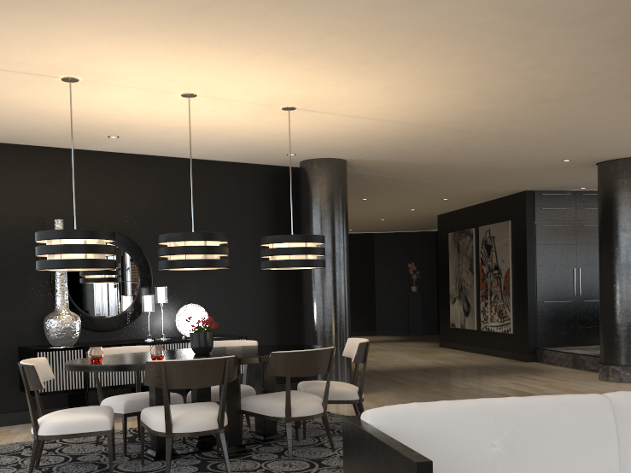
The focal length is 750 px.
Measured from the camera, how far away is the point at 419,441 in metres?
2.62

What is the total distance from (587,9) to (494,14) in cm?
50

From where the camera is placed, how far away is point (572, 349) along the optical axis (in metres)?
11.6

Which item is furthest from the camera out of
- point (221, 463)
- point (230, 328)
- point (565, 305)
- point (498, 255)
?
point (498, 255)

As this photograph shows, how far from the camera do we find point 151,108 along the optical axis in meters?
6.19

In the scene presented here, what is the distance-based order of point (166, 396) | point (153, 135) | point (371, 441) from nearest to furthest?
1. point (371, 441)
2. point (166, 396)
3. point (153, 135)

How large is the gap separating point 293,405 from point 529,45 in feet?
9.47

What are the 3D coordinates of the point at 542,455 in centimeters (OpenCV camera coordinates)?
(83, 80, 271)

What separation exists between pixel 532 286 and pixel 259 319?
17.3 ft

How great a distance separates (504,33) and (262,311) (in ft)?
16.3

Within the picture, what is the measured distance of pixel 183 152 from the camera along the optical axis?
319 inches

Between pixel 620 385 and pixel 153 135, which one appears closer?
pixel 153 135

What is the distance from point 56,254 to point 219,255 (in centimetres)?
133

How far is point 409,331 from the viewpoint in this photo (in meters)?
19.6

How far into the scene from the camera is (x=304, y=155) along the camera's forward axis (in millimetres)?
8539

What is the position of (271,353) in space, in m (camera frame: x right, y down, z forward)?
(-0.31, 0.83, 5.28)

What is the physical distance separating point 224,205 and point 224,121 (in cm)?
203

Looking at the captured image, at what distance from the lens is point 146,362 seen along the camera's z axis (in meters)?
4.81

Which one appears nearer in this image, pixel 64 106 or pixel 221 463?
pixel 221 463

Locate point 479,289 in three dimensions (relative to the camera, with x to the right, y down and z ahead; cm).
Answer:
(299, 98, 1378)

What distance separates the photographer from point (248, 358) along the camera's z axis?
5.26 meters

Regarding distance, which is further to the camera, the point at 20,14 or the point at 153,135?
the point at 153,135

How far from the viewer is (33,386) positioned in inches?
188
